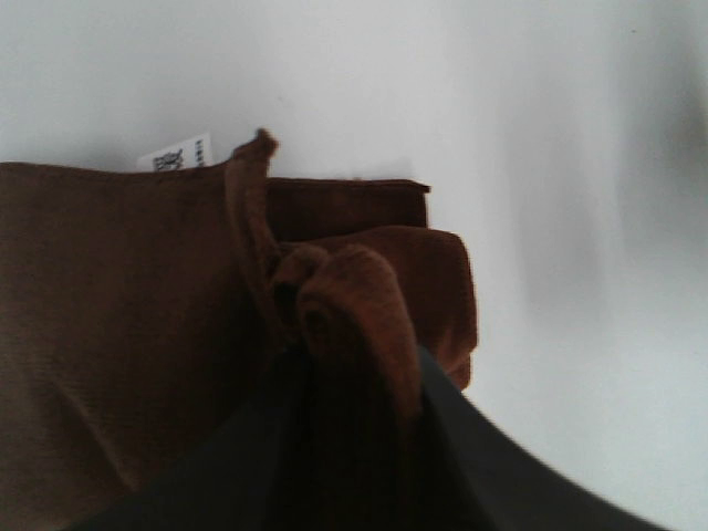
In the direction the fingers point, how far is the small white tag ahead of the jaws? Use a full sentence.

The axial distance from the jaws to the small white tag is 0.127 m.

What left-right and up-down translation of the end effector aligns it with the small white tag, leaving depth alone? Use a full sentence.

The end effector points straight at the small white tag after shifting 0.066 m to the left and 0.025 m up.

